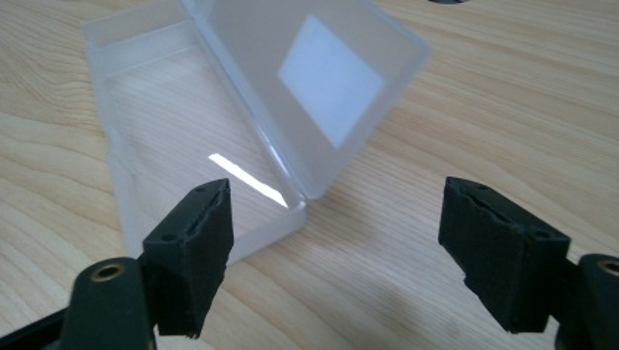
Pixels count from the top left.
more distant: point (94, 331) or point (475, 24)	point (475, 24)
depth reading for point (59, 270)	14.0 centimetres
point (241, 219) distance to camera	15.0 centimetres
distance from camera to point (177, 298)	6.7 centimetres
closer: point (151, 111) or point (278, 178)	point (278, 178)
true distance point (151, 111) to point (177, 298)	16.0 centimetres
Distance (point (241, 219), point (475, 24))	21.6 centimetres
